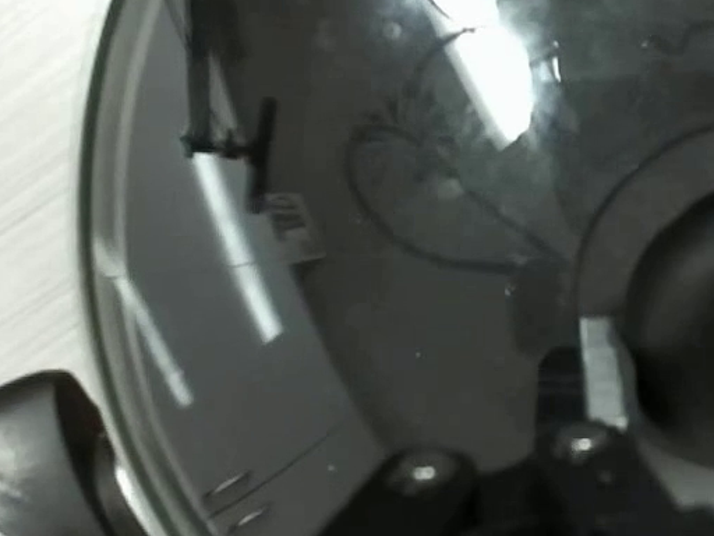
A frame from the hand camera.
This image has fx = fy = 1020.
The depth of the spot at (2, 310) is 362 mm.
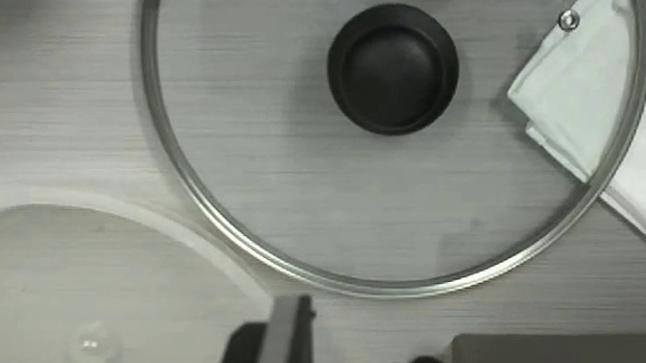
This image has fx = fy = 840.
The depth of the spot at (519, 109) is 412 mm.
